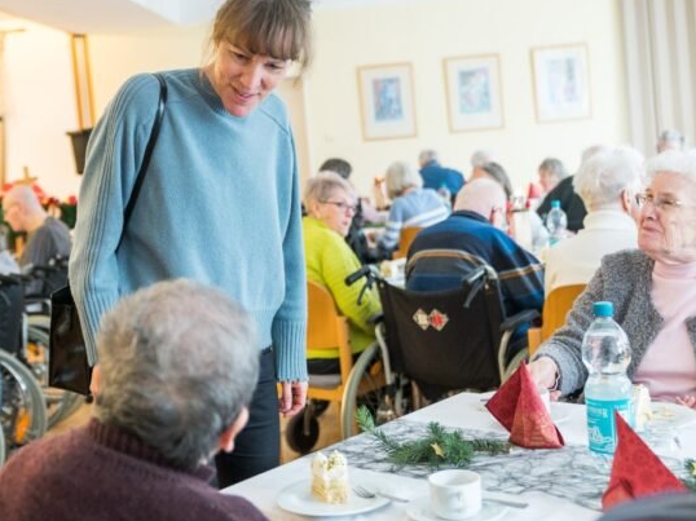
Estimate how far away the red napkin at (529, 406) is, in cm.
192.9
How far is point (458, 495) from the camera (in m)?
1.585
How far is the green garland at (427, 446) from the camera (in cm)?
189.7
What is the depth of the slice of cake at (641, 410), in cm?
202.5
